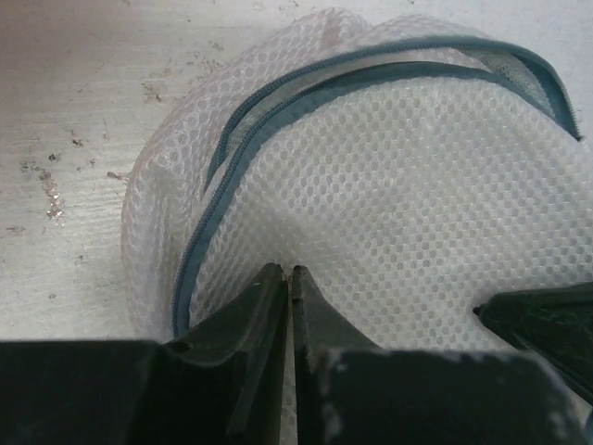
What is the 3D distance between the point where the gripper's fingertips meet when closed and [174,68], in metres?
0.09

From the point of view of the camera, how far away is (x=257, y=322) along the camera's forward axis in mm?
90

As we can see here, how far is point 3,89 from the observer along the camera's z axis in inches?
5.32

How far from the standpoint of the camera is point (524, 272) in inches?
5.69

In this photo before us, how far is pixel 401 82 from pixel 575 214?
0.08m

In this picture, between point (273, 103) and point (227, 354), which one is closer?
point (227, 354)

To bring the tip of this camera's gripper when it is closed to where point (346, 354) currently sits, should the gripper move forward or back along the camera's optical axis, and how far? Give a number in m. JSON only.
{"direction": "back", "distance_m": 0.117}

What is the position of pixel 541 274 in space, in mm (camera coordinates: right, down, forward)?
(89, 19, 144)

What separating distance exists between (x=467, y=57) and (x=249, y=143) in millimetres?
81

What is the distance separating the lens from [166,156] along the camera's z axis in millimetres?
136

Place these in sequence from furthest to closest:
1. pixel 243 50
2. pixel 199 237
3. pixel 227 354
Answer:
pixel 243 50 → pixel 199 237 → pixel 227 354

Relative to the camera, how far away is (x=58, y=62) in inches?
5.53

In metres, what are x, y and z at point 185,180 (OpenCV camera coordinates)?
(-0.038, -0.015, 0.139)

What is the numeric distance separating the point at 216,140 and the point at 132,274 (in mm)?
55

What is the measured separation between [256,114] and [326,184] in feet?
0.11

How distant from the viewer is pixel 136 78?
0.486 ft

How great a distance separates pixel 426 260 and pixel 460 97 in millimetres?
58

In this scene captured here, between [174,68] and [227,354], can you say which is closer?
[227,354]

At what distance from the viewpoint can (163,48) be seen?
0.15m

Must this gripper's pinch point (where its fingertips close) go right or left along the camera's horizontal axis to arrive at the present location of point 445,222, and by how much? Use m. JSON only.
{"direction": "right", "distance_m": 0.057}

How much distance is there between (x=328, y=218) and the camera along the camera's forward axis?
0.14 m

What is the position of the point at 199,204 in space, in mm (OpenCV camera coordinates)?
(-34, -6, 140)

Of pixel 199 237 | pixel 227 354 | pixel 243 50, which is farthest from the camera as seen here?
pixel 243 50

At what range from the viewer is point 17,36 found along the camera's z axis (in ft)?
0.45

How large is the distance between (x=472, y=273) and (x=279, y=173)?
8.0 cm

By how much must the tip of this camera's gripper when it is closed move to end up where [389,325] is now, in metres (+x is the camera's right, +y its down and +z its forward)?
(0.039, 0.020, 0.002)

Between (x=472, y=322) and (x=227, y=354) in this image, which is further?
(x=472, y=322)
